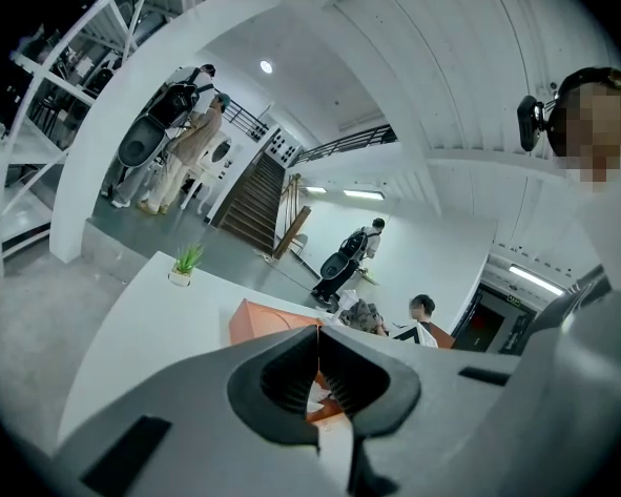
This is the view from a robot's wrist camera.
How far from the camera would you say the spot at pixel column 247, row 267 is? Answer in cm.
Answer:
210.2 centimetres
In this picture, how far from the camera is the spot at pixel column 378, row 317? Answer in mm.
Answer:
1561 millimetres
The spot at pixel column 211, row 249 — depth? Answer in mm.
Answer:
1823 millimetres
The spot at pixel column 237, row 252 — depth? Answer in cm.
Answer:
231.0 centimetres
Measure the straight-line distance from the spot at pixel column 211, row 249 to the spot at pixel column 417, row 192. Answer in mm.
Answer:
3445 millimetres
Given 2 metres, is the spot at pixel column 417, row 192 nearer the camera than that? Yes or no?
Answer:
No
